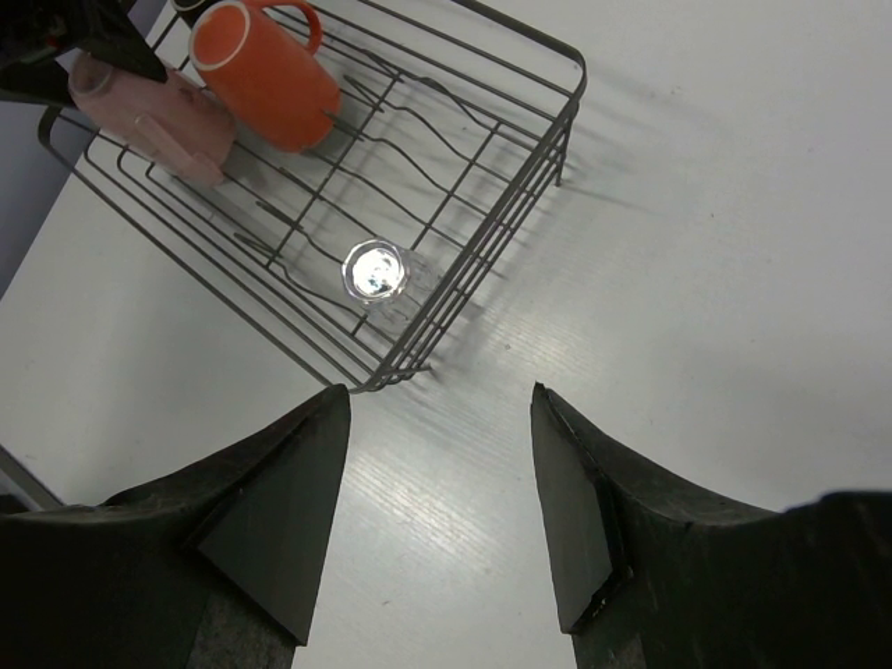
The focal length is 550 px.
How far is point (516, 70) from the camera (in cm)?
45.5
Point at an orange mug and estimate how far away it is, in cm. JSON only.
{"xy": [265, 75], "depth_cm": 41.0}
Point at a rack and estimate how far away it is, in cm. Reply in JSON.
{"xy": [443, 149], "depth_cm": 46.7}
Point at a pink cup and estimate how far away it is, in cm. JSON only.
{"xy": [184, 131], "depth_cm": 45.3}
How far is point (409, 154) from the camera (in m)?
0.477
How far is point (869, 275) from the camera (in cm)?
35.0
